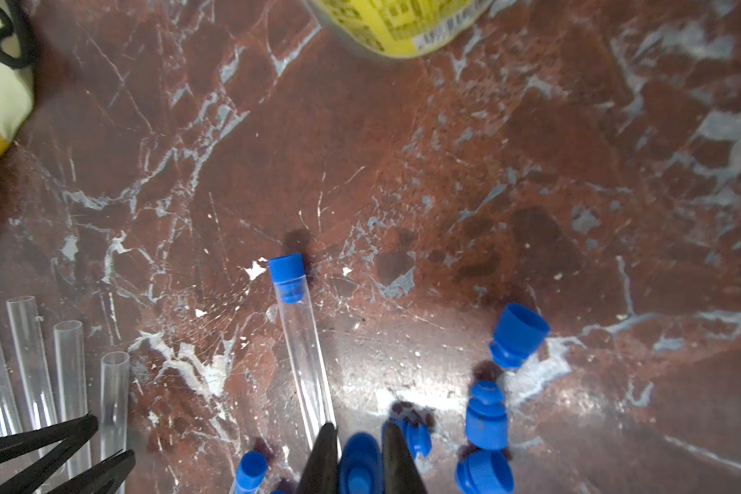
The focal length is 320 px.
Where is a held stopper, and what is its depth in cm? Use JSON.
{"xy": [360, 479], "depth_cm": 7.7}
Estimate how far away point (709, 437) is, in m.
0.11
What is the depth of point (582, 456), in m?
0.12
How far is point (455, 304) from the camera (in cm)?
13.1
